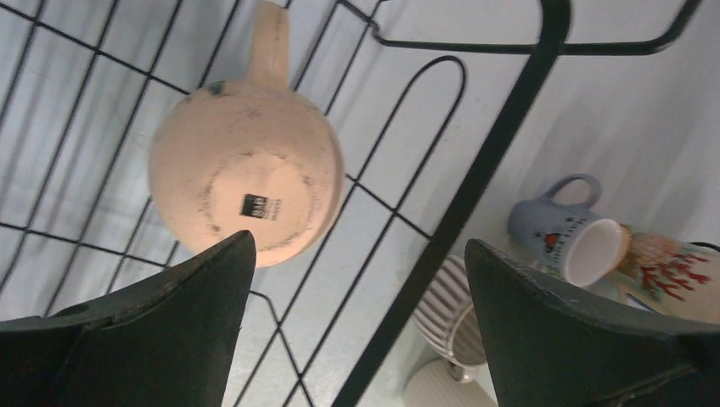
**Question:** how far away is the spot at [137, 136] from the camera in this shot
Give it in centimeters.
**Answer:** 23.6

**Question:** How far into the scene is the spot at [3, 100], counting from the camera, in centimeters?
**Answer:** 20.5

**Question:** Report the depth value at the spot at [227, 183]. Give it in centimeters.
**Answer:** 15.7

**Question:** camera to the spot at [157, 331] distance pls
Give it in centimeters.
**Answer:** 8.0

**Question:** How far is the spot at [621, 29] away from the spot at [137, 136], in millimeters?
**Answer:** 446

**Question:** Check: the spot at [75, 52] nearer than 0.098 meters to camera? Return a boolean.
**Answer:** False

